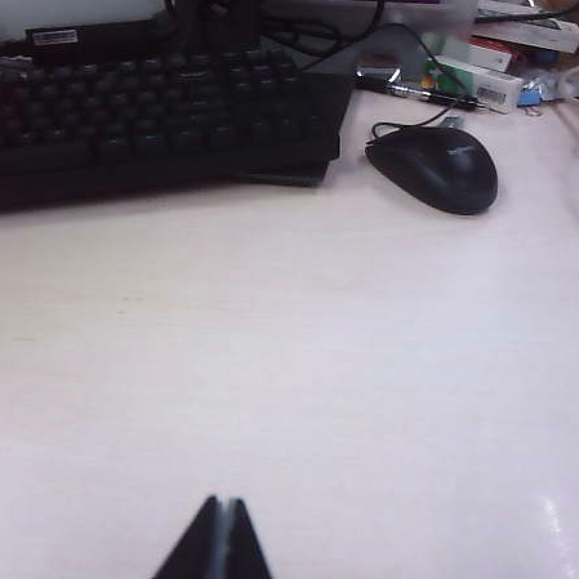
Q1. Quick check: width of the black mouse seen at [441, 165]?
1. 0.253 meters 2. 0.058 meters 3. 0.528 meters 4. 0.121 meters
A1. 2

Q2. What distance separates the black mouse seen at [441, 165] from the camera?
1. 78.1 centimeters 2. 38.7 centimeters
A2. 2

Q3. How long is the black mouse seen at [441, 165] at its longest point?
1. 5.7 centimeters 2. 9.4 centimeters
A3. 2

